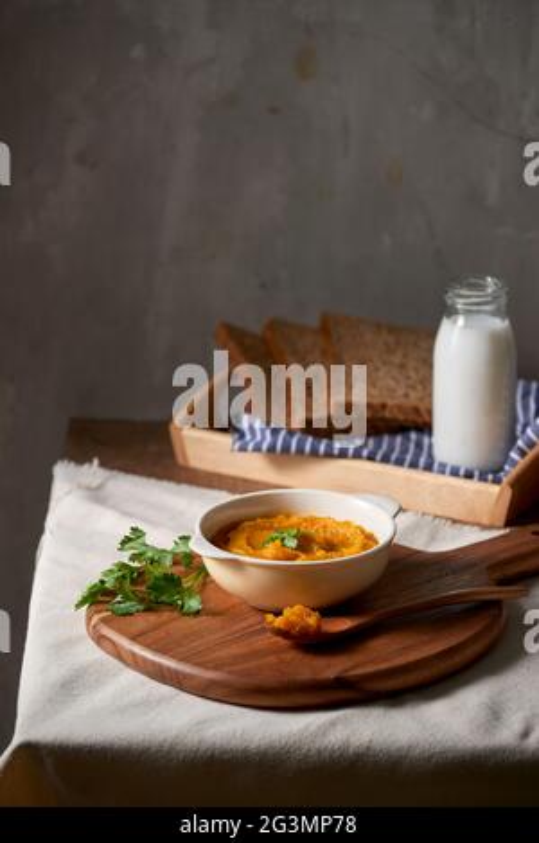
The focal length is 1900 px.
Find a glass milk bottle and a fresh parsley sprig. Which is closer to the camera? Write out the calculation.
Glass milk bottle: at (475, 376), depth ≈ 146.1 cm
Fresh parsley sprig: at (148, 577), depth ≈ 125.6 cm
Depths: 125.6 < 146.1
Answer: fresh parsley sprig
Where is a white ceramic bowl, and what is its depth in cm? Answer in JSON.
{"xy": [291, 572], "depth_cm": 118.1}
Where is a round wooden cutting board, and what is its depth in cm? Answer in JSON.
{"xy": [291, 669], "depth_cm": 114.6}
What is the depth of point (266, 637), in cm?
118.9
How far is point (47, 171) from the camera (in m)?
1.633
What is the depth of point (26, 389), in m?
1.694
